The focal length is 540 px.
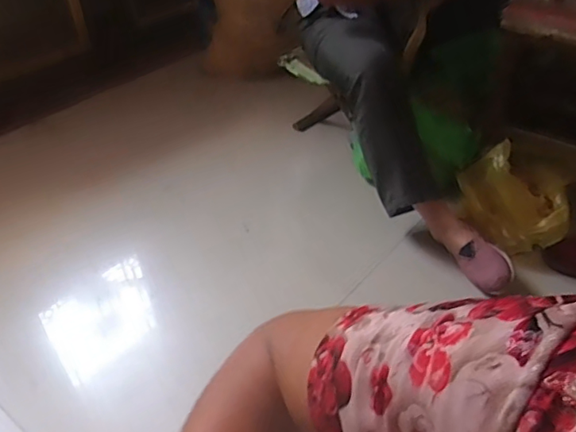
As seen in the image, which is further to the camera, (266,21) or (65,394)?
(65,394)

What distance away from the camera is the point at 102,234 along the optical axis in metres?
2.42

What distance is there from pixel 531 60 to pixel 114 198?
171.7 cm

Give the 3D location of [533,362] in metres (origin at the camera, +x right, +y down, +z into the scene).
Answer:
(0.078, 0.046, 0.169)

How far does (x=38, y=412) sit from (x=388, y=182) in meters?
2.11

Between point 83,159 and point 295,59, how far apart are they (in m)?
1.12

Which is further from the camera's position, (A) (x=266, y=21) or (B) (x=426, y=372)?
(A) (x=266, y=21)

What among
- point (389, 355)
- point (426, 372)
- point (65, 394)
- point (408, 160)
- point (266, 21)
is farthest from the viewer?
point (65, 394)

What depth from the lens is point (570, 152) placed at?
49.72 inches

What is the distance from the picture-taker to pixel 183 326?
2.72 meters

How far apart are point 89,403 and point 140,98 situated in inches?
59.17

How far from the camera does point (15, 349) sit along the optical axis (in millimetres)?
2342

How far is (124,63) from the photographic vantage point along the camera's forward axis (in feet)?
6.83

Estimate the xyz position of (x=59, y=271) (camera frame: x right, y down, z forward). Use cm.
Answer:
(-98.0, 23.8, 236.5)

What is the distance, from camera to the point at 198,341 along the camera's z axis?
9.028ft

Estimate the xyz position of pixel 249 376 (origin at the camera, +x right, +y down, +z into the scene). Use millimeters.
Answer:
(-24, 100, 338)

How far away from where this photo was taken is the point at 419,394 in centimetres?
21.1

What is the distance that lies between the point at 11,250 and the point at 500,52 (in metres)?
1.92

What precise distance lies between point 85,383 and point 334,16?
2104 mm

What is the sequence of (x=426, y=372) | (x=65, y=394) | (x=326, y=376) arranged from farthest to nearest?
(x=65, y=394) → (x=326, y=376) → (x=426, y=372)

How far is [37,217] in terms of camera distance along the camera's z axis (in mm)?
2225

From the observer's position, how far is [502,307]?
0.673 feet

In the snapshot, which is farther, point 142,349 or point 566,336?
point 142,349
